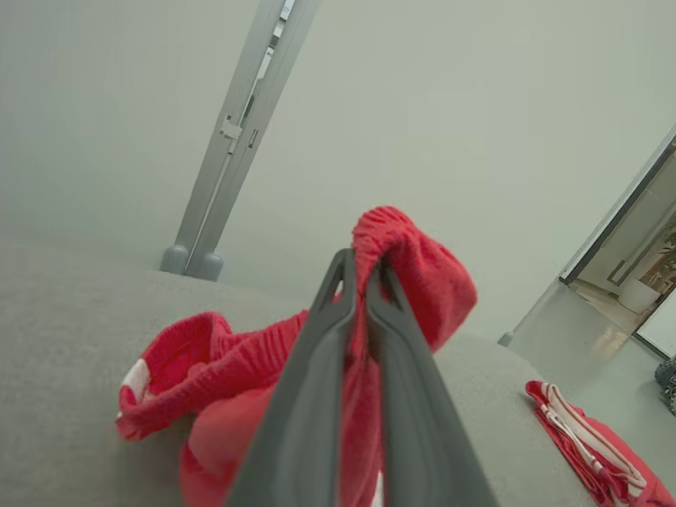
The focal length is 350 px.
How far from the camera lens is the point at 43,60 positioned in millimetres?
465

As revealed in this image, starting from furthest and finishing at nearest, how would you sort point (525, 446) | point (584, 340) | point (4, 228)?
point (584, 340), point (4, 228), point (525, 446)

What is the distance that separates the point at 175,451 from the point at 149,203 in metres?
0.499

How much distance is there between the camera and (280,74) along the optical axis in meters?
0.555

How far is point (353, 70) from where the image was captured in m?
0.579

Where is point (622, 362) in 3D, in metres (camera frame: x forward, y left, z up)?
(2.463, -2.127, -0.823)

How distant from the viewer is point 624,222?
3614mm

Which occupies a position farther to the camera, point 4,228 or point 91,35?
point 4,228

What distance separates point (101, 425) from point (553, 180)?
96.1cm

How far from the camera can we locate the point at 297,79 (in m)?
0.565

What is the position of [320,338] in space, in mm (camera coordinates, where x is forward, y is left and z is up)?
(75, 4, -18)

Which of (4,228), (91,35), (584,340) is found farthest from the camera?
(584,340)

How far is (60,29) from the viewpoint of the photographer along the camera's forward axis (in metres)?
0.452

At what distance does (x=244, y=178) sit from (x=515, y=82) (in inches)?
22.47

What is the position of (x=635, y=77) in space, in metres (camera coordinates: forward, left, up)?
(0.737, -0.692, 0.409)

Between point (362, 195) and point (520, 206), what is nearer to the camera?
point (362, 195)

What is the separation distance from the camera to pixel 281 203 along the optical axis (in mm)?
673

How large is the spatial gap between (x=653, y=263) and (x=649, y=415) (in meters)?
2.536

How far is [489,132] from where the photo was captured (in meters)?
0.711

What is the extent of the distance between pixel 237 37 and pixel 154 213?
1.080 feet

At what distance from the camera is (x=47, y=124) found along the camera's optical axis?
1.664 feet

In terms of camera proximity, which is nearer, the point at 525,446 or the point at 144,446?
the point at 144,446

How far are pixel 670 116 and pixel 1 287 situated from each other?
1316mm
